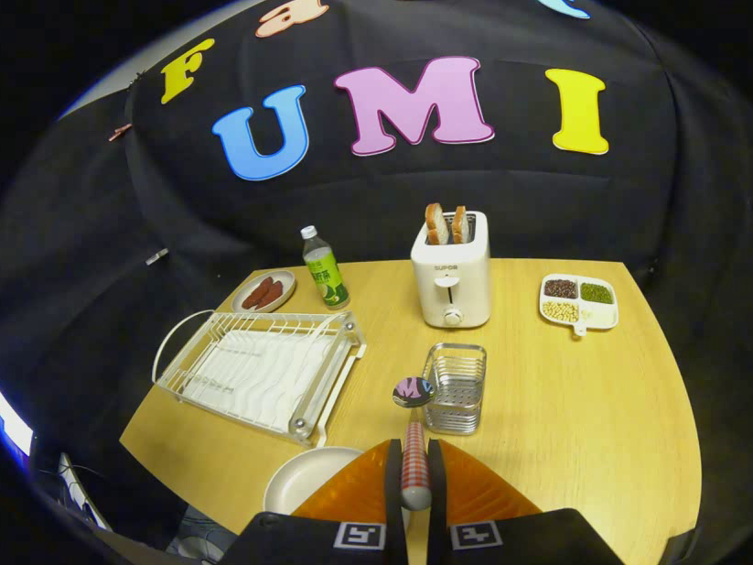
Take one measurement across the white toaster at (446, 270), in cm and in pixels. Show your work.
Physical size ≈ 12.0 cm
Endpoints: (415, 273), (489, 267)
Apparent size = √((489 - 415)² + (273 - 267)²) = 74 px
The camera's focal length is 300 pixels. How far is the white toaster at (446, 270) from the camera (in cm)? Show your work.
Depth = focal length · physical size / apparent size = 300 · 12.0 / 74 = 48.6 cm
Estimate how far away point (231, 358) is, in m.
0.552
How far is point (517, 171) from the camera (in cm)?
61.2
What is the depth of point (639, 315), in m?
0.467
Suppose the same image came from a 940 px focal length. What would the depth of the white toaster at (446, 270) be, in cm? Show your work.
Depth = focal length · physical size / apparent size = 940 · 12.0 / 74 = 152.4 cm
